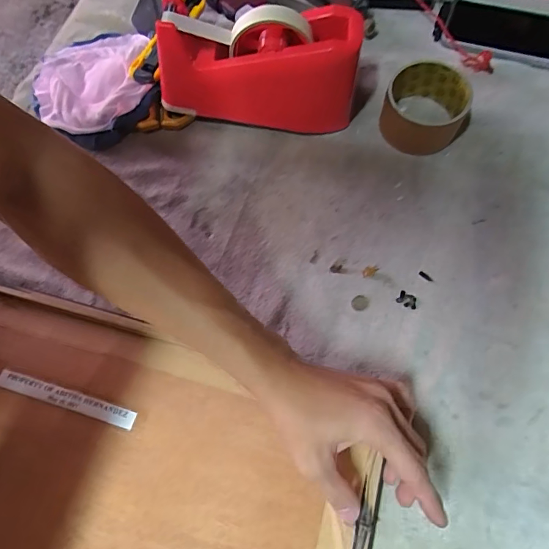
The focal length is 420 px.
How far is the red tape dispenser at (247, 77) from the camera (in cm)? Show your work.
Edge pixels: (159, 66), (358, 66)
Physical span ≈ 20.4 cm
Span in the image = 358 - 159 = 199 px
Depth = focal length · physical span / span in the image = 420 · 20.4 / 199 = 43.1 cm
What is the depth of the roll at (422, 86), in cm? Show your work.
Edge pixels: (425, 60), (425, 155)
Physical span ≈ 9.9 cm
Span in the image = 155 - 60 = 95 px
Depth = focal length · physical span / span in the image = 420 · 9.9 / 95 = 43.8 cm
